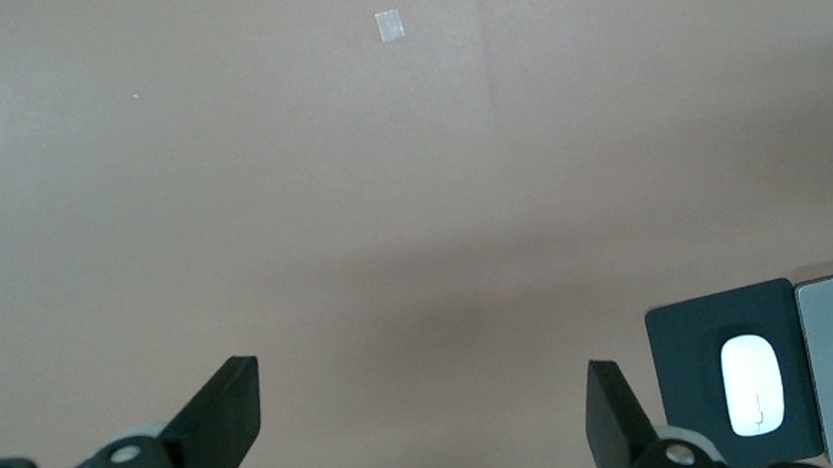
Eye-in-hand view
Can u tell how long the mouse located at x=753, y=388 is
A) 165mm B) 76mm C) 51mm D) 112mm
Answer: D
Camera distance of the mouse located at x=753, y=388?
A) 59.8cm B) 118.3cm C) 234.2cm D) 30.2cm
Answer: A
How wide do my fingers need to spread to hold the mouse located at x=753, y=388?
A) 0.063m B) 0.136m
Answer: A
